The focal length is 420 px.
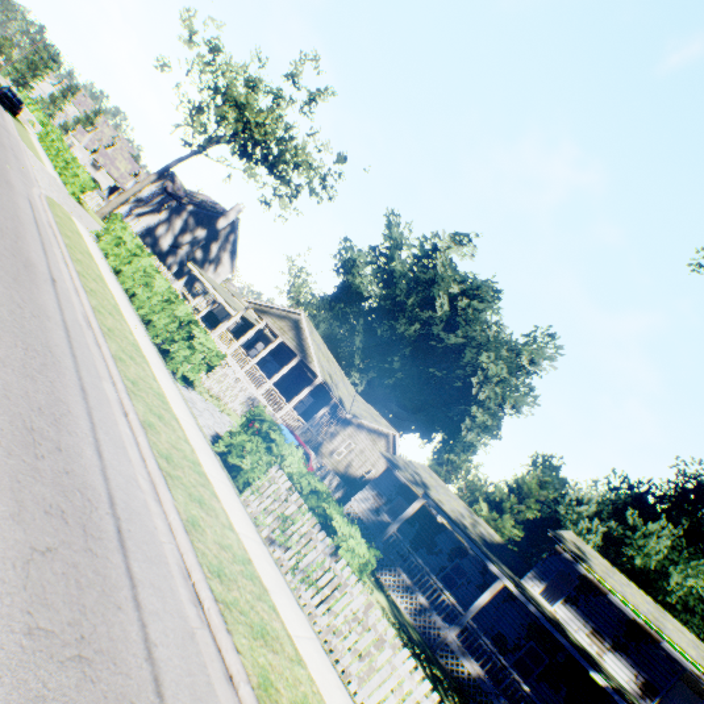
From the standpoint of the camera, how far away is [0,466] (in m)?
4.17

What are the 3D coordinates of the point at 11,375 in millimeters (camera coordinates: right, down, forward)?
(-4692, 336, 5636)

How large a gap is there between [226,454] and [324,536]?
156 inches

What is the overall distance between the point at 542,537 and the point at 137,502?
1727 inches

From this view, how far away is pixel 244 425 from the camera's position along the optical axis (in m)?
11.3

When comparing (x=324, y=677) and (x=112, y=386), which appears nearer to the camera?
(x=324, y=677)

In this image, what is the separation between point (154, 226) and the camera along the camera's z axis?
45.5m

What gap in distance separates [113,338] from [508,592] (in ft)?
73.3

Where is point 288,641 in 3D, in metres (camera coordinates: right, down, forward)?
(-1.02, 4.64, 6.47)

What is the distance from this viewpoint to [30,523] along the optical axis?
394 cm

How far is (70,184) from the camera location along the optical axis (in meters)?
29.8

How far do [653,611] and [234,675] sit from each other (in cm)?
2489

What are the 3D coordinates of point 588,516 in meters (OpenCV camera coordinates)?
(22.27, 15.60, 39.62)

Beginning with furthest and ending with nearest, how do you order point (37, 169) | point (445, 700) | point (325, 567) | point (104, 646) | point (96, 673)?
1. point (37, 169)
2. point (445, 700)
3. point (325, 567)
4. point (104, 646)
5. point (96, 673)

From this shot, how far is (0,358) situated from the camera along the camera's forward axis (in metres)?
5.74

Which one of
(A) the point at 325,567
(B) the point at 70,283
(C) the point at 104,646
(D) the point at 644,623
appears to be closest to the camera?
(C) the point at 104,646

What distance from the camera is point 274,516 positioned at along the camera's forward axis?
9483 millimetres

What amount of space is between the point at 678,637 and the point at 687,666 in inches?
48.8

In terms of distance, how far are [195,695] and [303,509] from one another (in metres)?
5.26

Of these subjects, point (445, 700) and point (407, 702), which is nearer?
point (407, 702)

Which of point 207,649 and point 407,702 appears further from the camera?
point 407,702

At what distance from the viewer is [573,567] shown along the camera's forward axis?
2156 centimetres

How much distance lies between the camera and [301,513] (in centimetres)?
928
